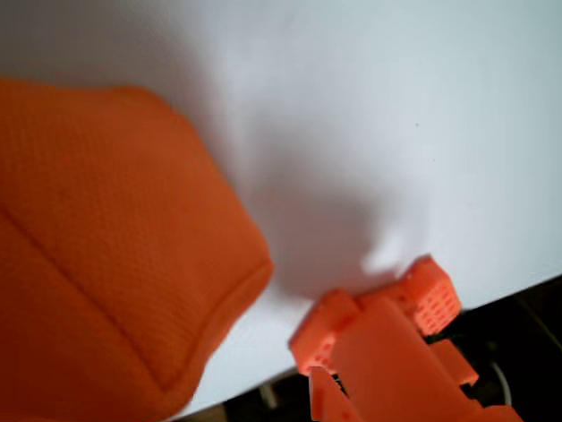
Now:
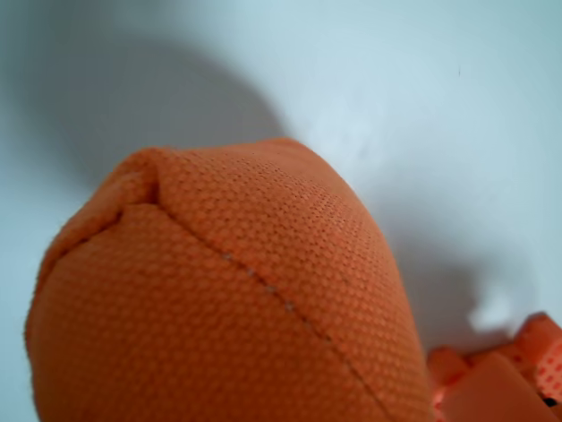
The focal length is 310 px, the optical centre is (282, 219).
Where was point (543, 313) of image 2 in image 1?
[429, 255]
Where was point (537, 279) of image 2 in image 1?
[431, 223]
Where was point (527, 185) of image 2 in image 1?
[448, 121]
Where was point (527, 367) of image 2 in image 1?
[410, 307]
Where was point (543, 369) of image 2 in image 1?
[422, 307]
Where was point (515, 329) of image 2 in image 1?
[402, 270]
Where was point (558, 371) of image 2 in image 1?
[433, 308]
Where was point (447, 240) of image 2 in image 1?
[359, 178]
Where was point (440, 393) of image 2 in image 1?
[330, 337]
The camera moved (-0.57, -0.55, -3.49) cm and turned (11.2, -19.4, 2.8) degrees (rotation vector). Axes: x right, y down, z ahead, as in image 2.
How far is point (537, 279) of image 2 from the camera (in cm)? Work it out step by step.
Same point in image 1: (431, 223)
Lens distortion: small
With the camera's turn undone = (431, 223) rotated by (-11.2, 19.4, -2.8) degrees = (601, 282)
Parallax in x = 601 - 537 = 64 px
Pixels from centre = 601 - 282 = 319 px
Depth = (focal length * move right - pixels from centre * move ahead) / parallax = (310 * (-0.57) - 319 * (-3.49)) / 64 = (-176.7 - (-1113.31)) / 64 = 936.61 / 64 = 14.6 cm
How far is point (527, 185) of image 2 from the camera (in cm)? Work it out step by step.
Same point in image 1: (448, 121)
Lens distortion: small
With the camera's turn undone = (448, 121) rotated by (-11.2, 19.4, -2.8) degrees = (600, 154)
Parallax in x = 600 - 527 = 73 px
Pixels from centre = 600 - 282 = 318 px
Depth = (focal length * move right - pixels from centre * move ahead) / parallax = (310 * (-0.57) - 318 * (-3.49)) / 73 = (-176.7 - (-1109.82)) / 73 = 933.12 / 73 = 12.8 cm
